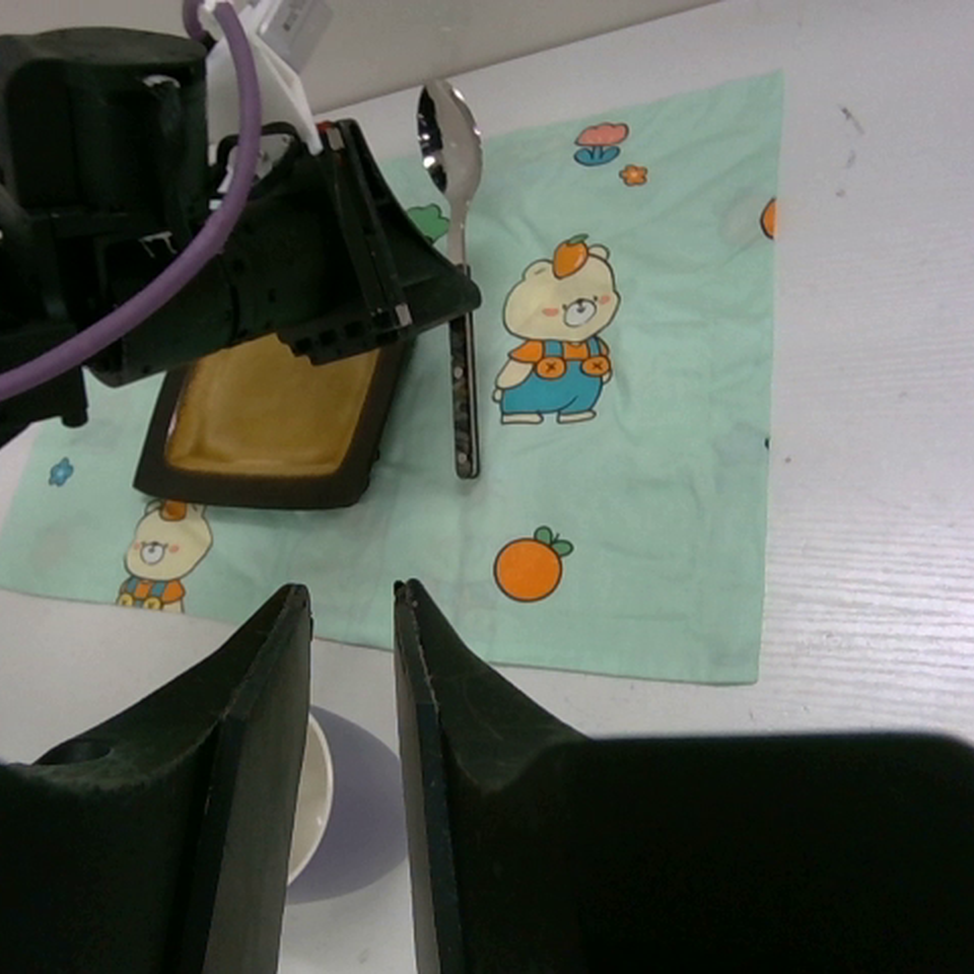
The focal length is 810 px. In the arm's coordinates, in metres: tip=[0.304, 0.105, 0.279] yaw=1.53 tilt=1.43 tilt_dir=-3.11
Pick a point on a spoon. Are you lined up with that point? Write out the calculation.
Spoon: at (445, 122)
Going straight down, the gripper lands at: (655, 803)
Offset right in the image ≈ -0.022 m
Offset up in the image ≈ 0.322 m
Image right, in the arm's axes = (cos(yaw), sin(yaw)) = (cos(1.53), sin(1.53)) = (0.041, 0.999)
Image up, in the arm's axes = (-sin(yaw), cos(yaw)) = (-0.999, 0.041)
Move = offset right × image right + offset up × image up = -0.022 × (0.041, 0.999) + 0.322 × (-0.999, 0.041) = (-0.323, -0.009) m
Target = tip + move = (0.304, 0.105) + (-0.323, -0.009) = (-0.019, 0.096) m
Distance to move = √((-0.323)² + (-0.009)²) = 0.323 m
Lined up (within 0.02 m)? 0.323 ≥ 0.02, so no
